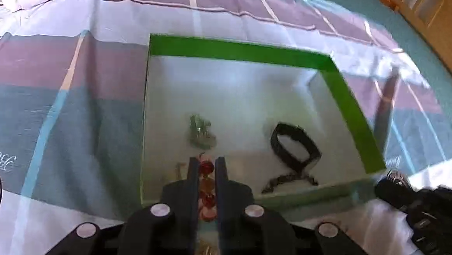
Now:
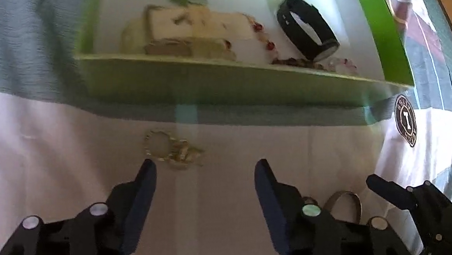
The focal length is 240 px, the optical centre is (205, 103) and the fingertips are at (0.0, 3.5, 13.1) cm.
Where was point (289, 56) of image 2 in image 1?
[280, 173]
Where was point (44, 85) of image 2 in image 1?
[107, 208]
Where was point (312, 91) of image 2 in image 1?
[300, 199]
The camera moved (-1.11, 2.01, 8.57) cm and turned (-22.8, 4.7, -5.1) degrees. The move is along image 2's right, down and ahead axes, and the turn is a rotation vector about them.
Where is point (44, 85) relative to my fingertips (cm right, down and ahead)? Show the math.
Match in image 1: (107, 208)
Lens distortion: too large to triangulate
Estimated depth ≈ 14.0 cm
Right of the camera ≈ -11.2 cm
Down from the camera ≈ -1.3 cm
From the fingertips = (right, down, depth) - fingertips = (-11.2, -1.3, 14.0) - (0.0, 3.5, 13.1) = (-11.2, -4.8, 0.9) cm
Between the fingers? no
